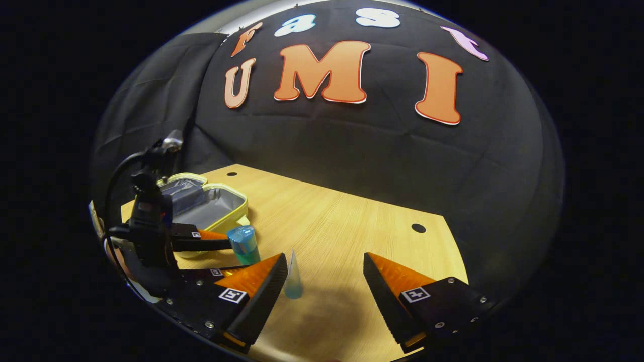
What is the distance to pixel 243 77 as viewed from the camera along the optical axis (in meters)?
0.53

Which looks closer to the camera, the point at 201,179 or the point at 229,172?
the point at 201,179

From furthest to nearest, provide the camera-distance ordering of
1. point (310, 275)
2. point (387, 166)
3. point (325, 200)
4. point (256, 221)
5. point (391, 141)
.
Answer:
point (325, 200)
point (387, 166)
point (391, 141)
point (256, 221)
point (310, 275)

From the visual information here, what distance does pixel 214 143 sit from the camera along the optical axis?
788 millimetres

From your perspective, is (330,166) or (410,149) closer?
(410,149)

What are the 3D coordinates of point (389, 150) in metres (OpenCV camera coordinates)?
(0.210, -0.130, 0.483)

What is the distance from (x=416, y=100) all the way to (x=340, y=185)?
450 mm

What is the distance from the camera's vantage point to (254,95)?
55.5 centimetres

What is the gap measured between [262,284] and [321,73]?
613 mm

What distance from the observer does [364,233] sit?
1.377ft

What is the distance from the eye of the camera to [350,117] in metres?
0.48

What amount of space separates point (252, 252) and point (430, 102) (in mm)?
602

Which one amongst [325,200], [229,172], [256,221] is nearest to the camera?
[256,221]

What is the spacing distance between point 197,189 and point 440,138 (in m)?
0.78

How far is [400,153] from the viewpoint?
47.3 cm

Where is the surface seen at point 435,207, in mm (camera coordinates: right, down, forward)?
(423, 95, 505)

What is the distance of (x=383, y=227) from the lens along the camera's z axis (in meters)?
0.45

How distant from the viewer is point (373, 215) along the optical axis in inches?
19.74

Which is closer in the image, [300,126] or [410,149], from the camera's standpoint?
[410,149]

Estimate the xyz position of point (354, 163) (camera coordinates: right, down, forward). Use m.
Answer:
(0.107, -0.089, 0.560)

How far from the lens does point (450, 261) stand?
294 mm

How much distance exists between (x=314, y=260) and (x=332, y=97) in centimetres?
53.5

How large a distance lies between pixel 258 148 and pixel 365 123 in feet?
1.61
